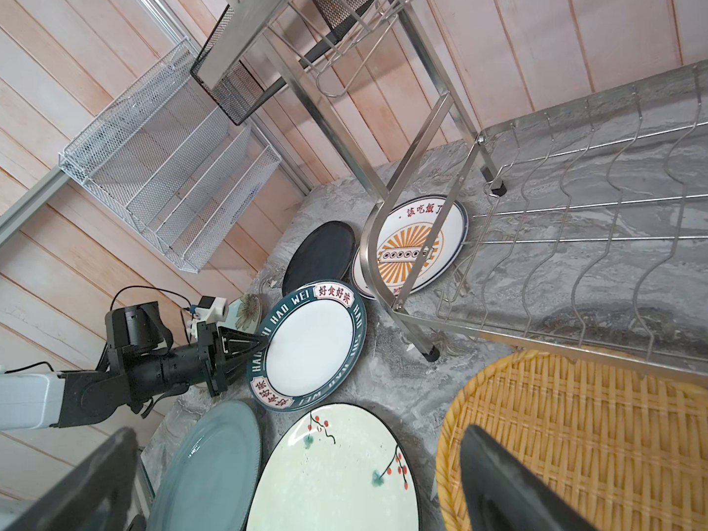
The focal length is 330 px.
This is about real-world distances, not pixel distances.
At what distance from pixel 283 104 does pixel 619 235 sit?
67.1cm

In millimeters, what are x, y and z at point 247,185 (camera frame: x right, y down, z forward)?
(-247, -172, 718)

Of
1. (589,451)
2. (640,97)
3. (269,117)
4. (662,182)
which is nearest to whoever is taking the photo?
(589,451)

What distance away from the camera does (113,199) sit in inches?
22.08

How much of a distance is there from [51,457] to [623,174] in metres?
0.970

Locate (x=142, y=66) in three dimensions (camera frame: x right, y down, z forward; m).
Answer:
(-0.469, -0.415, 0.655)

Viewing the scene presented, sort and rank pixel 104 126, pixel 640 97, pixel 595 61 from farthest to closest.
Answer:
pixel 104 126 → pixel 595 61 → pixel 640 97

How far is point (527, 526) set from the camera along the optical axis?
76mm

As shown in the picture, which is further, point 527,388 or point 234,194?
point 234,194

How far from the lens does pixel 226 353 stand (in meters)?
0.467

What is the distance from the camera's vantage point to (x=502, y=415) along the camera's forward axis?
0.948 ft

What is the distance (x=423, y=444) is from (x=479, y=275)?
0.183 metres

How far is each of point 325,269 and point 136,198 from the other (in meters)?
0.372

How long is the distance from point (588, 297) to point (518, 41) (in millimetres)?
352

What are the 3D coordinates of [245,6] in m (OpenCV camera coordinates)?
(-0.053, -0.119, 0.152)

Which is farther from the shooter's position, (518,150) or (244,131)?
(244,131)

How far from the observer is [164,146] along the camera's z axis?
623 millimetres

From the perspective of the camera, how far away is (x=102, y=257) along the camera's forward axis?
607 mm

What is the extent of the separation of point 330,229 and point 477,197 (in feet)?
0.903

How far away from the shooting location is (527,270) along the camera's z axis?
37.5 cm

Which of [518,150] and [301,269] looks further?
[301,269]

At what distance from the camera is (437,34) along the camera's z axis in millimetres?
525

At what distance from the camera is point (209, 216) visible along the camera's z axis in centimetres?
68.2
